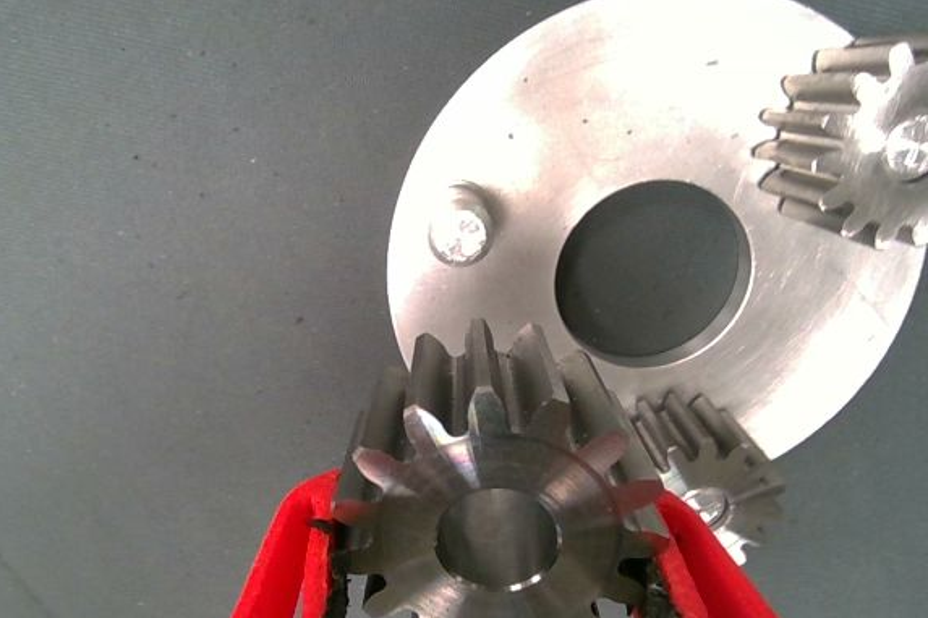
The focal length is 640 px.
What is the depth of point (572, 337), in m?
0.179
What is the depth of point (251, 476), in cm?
20.4
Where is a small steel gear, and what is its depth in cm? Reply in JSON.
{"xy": [498, 487], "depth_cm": 7.5}
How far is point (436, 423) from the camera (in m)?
0.075
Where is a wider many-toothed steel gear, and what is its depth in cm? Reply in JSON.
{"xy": [847, 151], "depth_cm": 13.1}
